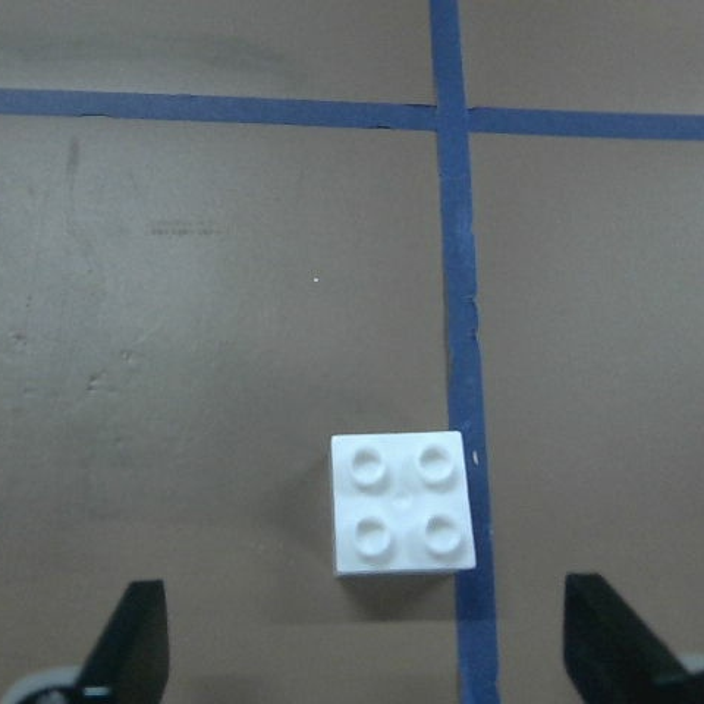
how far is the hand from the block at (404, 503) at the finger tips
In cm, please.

2.5 centimetres

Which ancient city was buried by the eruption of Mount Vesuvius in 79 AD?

The Roman city of Pompeii was buried by that eruption, along with nearby towns such as Herculaneum.

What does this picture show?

A white toy brick with four round studs sits on a brownish-grey surface marked with crossing strips of blue tape, with dark gripper fingers at the bottom corners.

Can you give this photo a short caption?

White toy brick beside blue tape

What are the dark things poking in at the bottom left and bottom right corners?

They look like the fingers of the gripper that the camera is mounted on.

